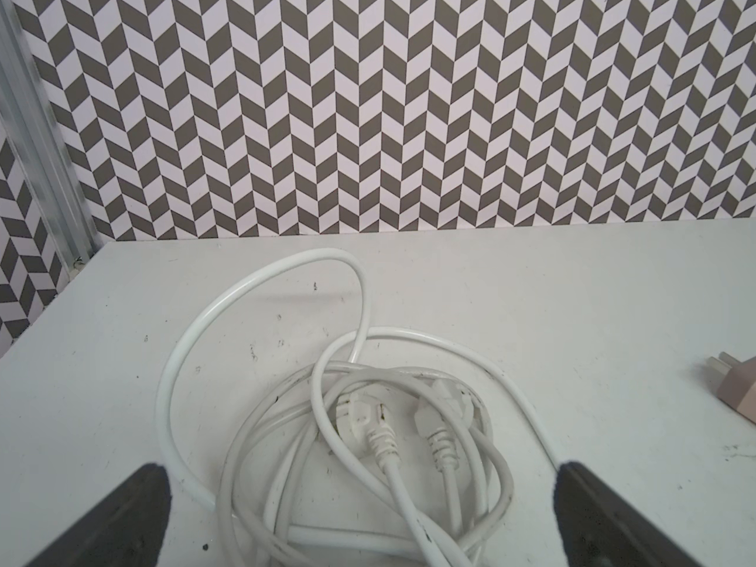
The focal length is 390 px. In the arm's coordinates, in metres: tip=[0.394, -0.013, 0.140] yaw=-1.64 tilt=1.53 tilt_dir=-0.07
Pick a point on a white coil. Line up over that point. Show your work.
White coil: pixel (356, 422)
Going straight down, the gripper lands: below the image
Offset right in the image ≈ 0.001 m
Offset up in the image ≈ 0.098 m
Image right, in the arm's axes = (cos(yaw), sin(yaw)) = (cos(-1.64), sin(-1.64)) = (-0.069, -0.998)
Image up, in the arm's axes = (-sin(yaw), cos(yaw)) = (0.998, -0.069)
Move = offset right × image right + offset up × image up = 0.001 × (-0.069, -0.998) + 0.098 × (0.998, -0.069) = (0.098, -0.008) m
New position = tip + move = (0.394, -0.013) + (0.098, -0.008) = (0.492, -0.021) m
Length of the move = √(0.098² + (-0.008)²) = 0.098 m
Lined up to begin with (within 0.02 m)? 0.098 ≥ 0.02, so no
